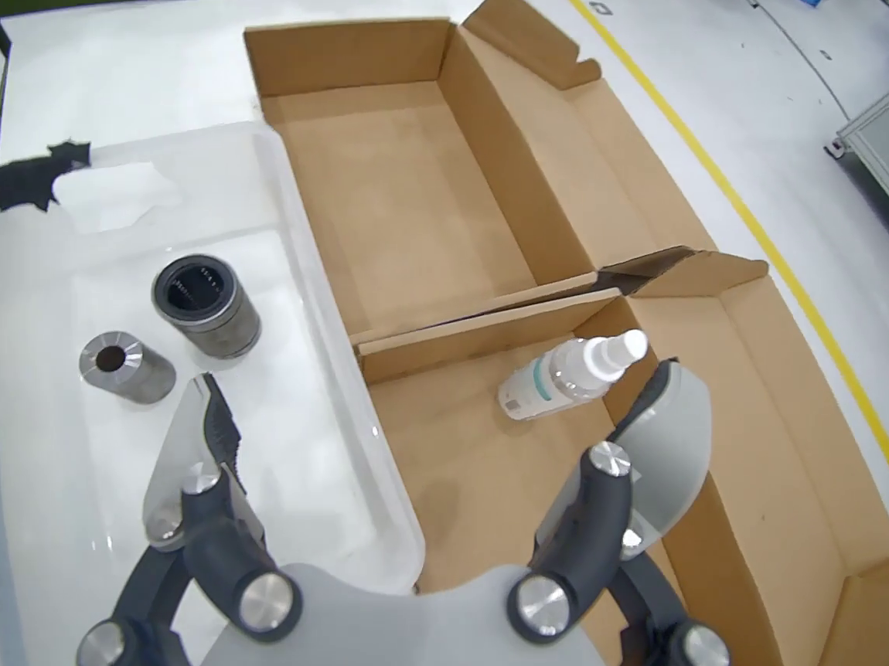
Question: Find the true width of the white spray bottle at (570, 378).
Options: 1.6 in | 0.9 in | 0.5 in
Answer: 1.6 in

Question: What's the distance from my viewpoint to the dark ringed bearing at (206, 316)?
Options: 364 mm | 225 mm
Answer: 225 mm

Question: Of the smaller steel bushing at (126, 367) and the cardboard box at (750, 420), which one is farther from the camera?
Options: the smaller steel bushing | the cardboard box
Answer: the cardboard box

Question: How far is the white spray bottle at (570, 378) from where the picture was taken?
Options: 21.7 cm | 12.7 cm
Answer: 21.7 cm

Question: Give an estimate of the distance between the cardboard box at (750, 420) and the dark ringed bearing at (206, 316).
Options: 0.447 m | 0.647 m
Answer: 0.447 m

